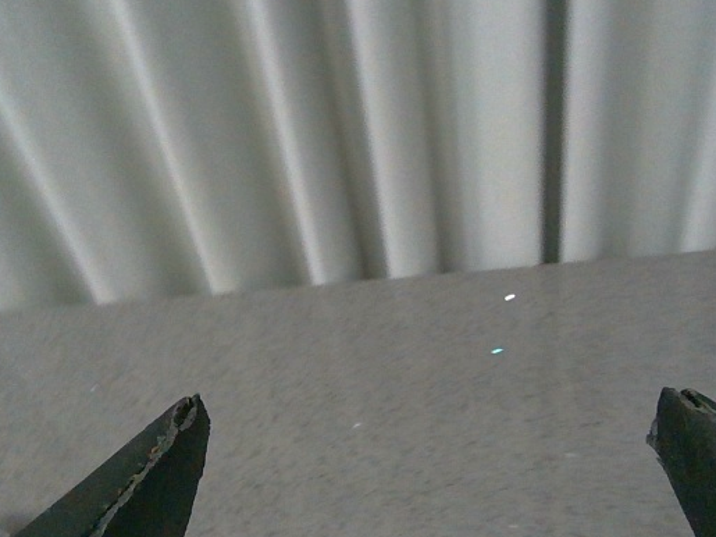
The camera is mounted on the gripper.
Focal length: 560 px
- distance camera to the point at (88, 355): 568 mm.
- the point at (270, 427) z-depth: 437 mm.
- the point at (161, 28) vs the point at (136, 214) nearer: The point at (161, 28).
- the point at (435, 31) compared to the point at (96, 185), nearer: The point at (435, 31).
- camera range to the point at (542, 113): 488 mm.
- line length the point at (435, 31) to the point at (161, 28): 237 mm.
- real distance the point at (96, 185) to the point at (542, 113): 441 mm.
